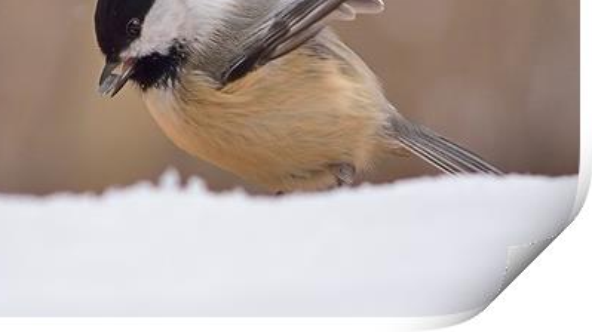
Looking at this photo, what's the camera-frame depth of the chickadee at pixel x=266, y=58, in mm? 465 mm
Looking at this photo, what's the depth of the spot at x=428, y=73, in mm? 480 mm
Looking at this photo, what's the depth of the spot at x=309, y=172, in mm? 474 mm
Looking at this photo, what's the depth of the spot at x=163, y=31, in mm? 471 mm
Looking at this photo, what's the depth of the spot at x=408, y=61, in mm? 479 mm
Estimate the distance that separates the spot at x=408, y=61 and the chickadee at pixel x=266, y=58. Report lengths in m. 0.043 m
